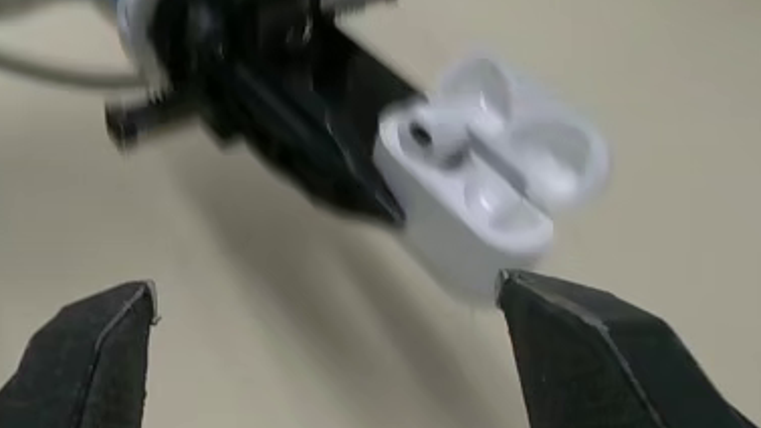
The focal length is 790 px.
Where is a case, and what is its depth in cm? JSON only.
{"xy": [495, 170], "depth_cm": 20.6}
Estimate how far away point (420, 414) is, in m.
0.315
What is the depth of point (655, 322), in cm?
7.6
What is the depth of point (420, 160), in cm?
20.7
